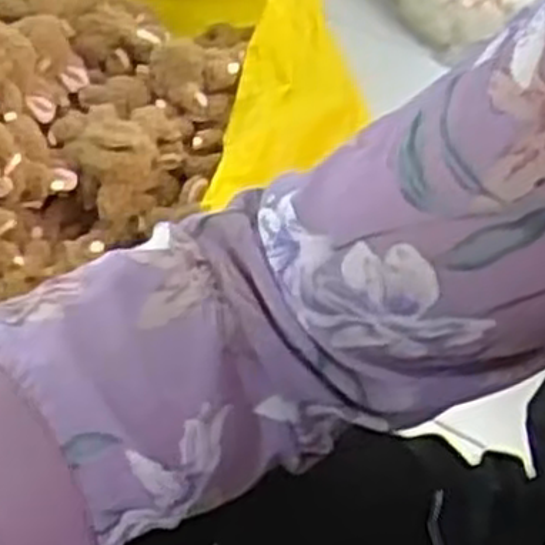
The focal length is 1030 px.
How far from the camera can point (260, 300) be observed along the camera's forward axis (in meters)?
0.376

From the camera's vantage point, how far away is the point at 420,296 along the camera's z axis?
13.61 inches

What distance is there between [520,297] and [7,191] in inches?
27.65

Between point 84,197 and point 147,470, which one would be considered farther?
point 84,197

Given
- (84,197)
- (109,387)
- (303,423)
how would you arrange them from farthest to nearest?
(84,197) → (303,423) → (109,387)

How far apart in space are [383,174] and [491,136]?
0.145 ft

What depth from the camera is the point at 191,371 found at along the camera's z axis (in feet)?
1.179

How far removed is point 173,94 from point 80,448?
33.09 inches

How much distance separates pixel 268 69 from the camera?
1101 millimetres

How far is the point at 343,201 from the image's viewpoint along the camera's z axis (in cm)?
36.0

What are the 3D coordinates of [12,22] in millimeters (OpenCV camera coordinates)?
(-307, -297, 1184)

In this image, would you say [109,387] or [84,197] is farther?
[84,197]

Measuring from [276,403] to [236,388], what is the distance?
17mm

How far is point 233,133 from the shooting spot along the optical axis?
3.468 feet

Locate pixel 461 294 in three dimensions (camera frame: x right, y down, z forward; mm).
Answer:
(59, 7, 340)

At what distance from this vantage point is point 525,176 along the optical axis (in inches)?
12.40

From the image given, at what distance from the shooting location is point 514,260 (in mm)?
327

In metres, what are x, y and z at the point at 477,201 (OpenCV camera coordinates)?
(0.061, -0.022, 0.324)

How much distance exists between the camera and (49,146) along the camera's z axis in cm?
103.0

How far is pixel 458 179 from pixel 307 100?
0.799 metres

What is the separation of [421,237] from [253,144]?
724 millimetres

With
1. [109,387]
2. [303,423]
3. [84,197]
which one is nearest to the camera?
[109,387]
